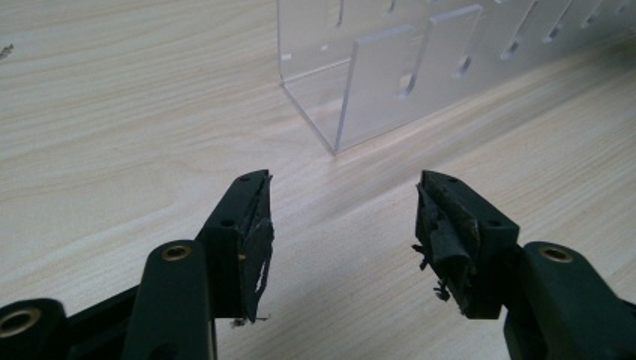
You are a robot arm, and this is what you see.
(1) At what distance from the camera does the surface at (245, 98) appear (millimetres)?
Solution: 196
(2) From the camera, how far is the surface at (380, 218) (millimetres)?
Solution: 157
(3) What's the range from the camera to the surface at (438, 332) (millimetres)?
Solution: 130
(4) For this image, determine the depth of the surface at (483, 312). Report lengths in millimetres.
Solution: 75
